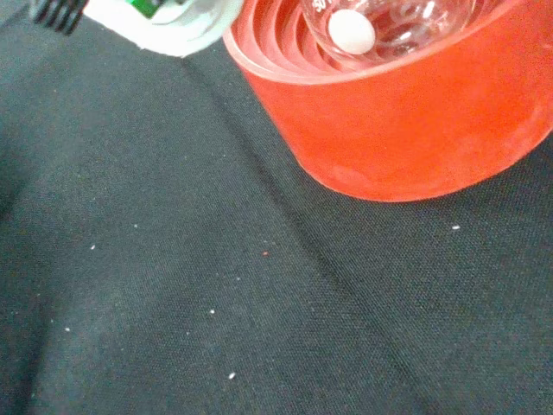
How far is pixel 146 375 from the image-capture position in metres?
0.154

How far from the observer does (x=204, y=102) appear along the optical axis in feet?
0.718

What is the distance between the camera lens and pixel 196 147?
204 mm

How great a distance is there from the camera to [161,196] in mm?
196

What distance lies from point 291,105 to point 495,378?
0.261 ft

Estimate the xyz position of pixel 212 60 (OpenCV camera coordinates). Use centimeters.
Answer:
(-3.0, -6.6, 23.5)

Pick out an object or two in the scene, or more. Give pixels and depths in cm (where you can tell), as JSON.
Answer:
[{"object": "round-bottom flask", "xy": [390, 22], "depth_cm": 14.5}, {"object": "red ribbed ring stand", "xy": [415, 130]}]

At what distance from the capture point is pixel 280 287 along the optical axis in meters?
0.152

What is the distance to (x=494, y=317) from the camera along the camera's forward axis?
0.407 feet

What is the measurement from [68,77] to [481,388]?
0.816 ft

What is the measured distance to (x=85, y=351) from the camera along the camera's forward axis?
0.168m

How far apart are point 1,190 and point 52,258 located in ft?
0.210

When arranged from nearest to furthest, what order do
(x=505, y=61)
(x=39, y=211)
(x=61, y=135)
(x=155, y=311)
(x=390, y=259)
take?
1. (x=505, y=61)
2. (x=390, y=259)
3. (x=155, y=311)
4. (x=39, y=211)
5. (x=61, y=135)

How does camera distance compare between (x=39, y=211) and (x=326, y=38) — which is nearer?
(x=326, y=38)

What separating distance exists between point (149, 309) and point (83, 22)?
214 mm

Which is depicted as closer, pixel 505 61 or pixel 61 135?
pixel 505 61

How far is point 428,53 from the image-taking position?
0.363 ft

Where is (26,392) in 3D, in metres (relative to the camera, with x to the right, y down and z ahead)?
(-0.079, 0.058, 0.168)
